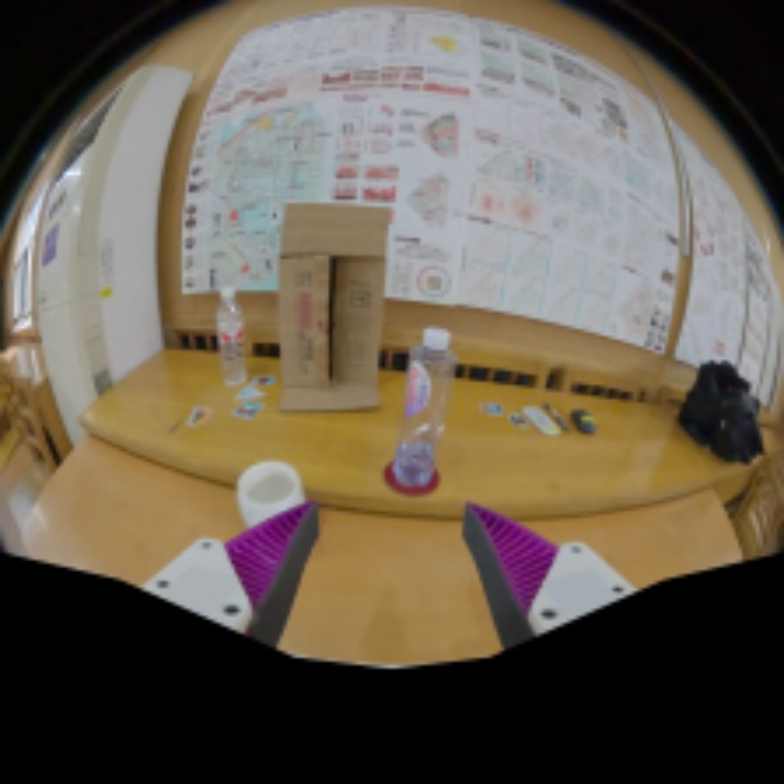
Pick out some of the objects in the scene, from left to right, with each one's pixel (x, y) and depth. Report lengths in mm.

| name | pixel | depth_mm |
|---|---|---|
| small card | [197, 414] | 543 |
| clear plastic bottle | [229, 320] | 592 |
| small card | [246, 411] | 583 |
| white cup | [267, 491] | 388 |
| cardboard box | [330, 253] | 556 |
| clear plastic bottle | [432, 365] | 363 |
| white remote control | [533, 414] | 682 |
| wooden chair | [568, 379] | 834 |
| black computer mouse | [582, 418] | 638 |

